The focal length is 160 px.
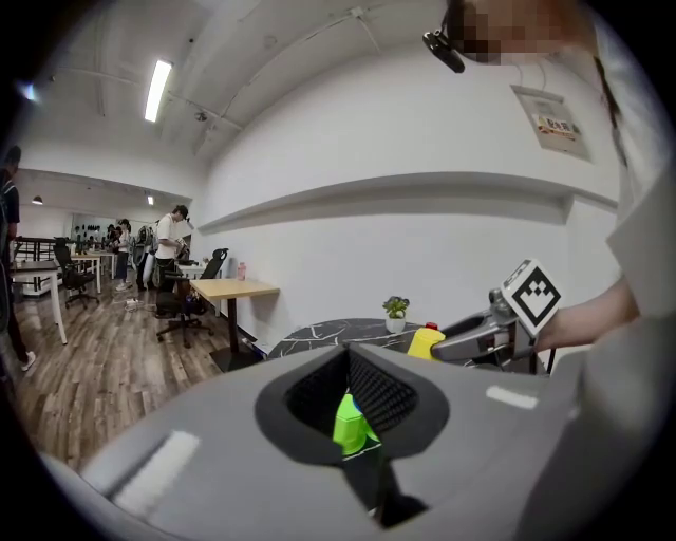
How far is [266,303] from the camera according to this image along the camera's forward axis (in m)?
1.459

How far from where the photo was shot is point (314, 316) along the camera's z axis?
3.804ft

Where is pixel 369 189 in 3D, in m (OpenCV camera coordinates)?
(0.180, -0.499, 0.936)

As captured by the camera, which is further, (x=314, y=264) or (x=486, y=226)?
(x=314, y=264)

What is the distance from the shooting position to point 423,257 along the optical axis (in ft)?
2.629

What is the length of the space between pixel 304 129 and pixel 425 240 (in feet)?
4.334

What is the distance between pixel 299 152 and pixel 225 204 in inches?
55.65

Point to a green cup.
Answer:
[353, 424]

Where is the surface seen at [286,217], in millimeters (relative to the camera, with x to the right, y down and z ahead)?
(-481, -460, 1344)

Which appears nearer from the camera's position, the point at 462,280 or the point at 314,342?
the point at 314,342

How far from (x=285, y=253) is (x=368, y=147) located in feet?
3.322

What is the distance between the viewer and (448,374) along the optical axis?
0.062 meters

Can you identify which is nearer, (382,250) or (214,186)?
(382,250)

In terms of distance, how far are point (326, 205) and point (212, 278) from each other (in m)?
1.500

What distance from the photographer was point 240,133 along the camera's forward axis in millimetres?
1881

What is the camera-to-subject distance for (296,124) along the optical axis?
3.775 feet

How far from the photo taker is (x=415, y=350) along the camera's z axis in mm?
223

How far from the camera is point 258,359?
1.275 m
